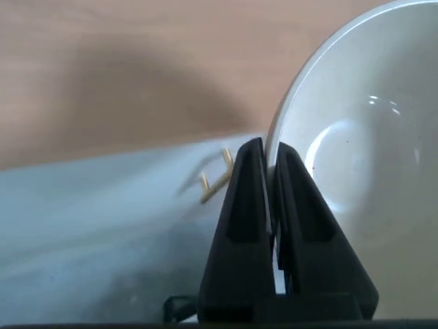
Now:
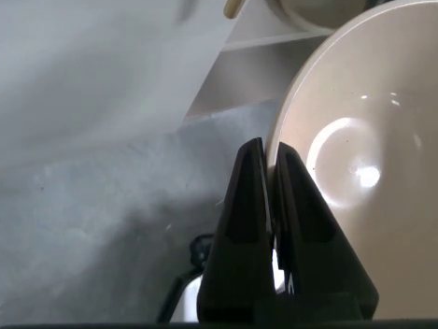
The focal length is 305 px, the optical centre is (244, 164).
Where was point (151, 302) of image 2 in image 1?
out of view
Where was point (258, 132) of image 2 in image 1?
hidden
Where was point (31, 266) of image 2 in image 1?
out of view
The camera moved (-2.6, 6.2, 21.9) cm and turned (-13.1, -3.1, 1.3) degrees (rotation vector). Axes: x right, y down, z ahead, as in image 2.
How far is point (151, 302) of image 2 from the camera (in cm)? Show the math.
Match in image 1: out of view, so can't triangulate
Estimated depth ≈ 68.4 cm
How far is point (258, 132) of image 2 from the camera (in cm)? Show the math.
Match in image 1: hidden, so can't triangulate
Estimated depth ≈ 83.8 cm
